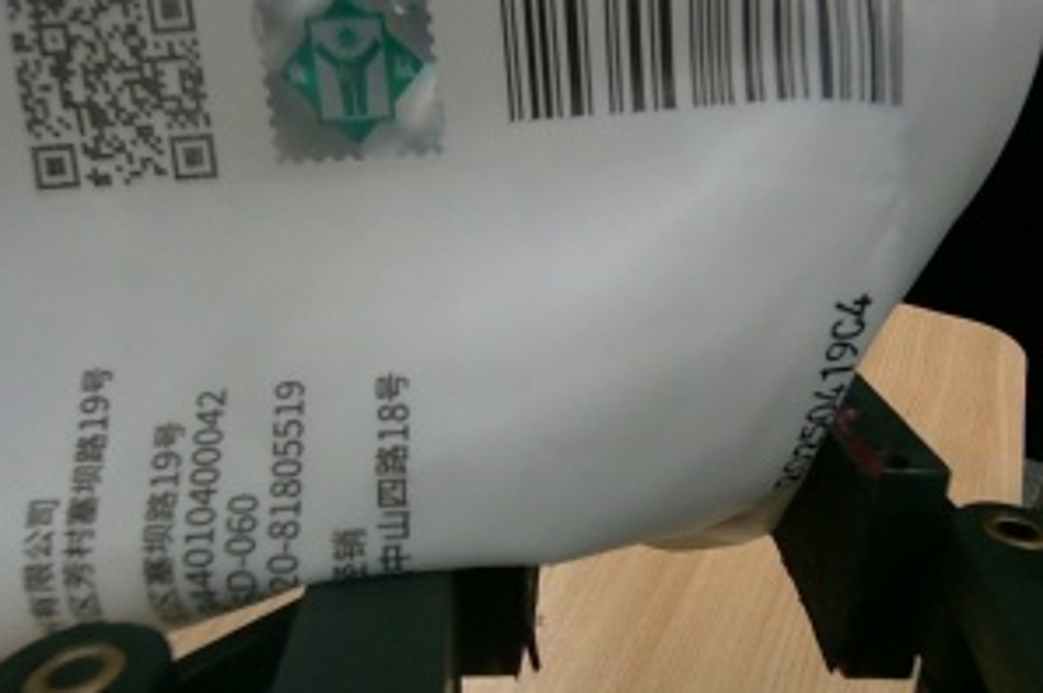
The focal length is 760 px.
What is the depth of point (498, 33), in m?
0.061
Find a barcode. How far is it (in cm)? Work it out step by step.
Location: (649, 26)
Endpoints: (505, 33), (901, 33)
Span in the image = 901 - 505 = 396 px
Real span ~ 3.2 cm
Depth = focal length * real span / span in the image = 760 * 3.2 / 396 = 6.1 cm
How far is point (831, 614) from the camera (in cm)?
8.0
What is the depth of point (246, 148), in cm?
6.3
